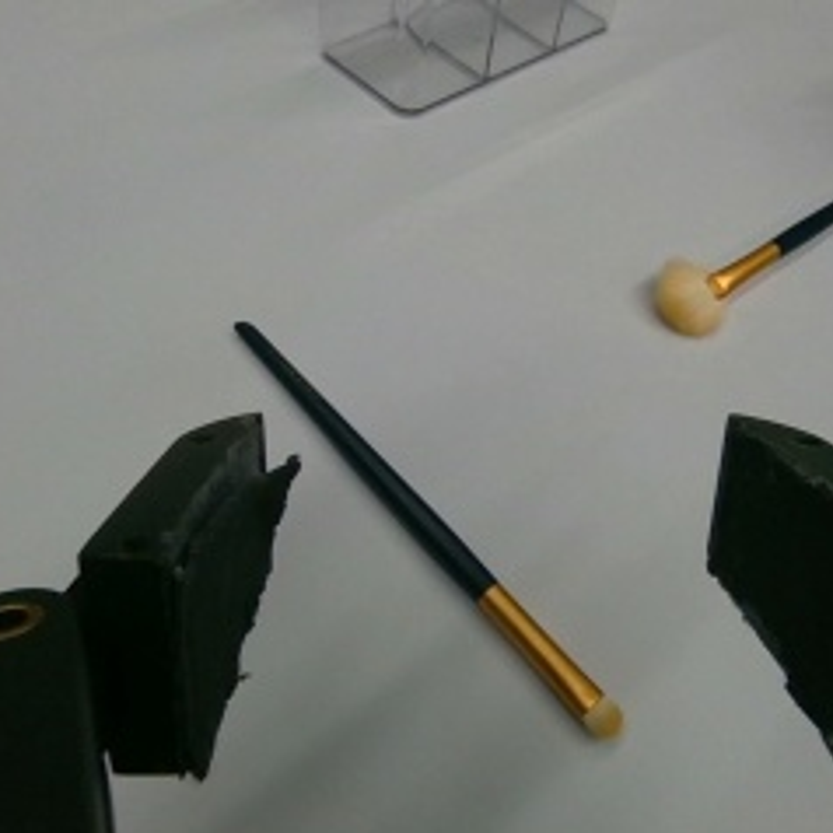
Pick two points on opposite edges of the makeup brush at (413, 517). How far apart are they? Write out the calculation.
Real size ≈ 15.4 cm
Edges: (234, 328), (617, 732)
Apparent size = √((617 - 234)² + (732 - 328)²) = 557 px
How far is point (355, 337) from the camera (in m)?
0.23
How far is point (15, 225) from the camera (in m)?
0.25
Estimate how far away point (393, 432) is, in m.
0.22
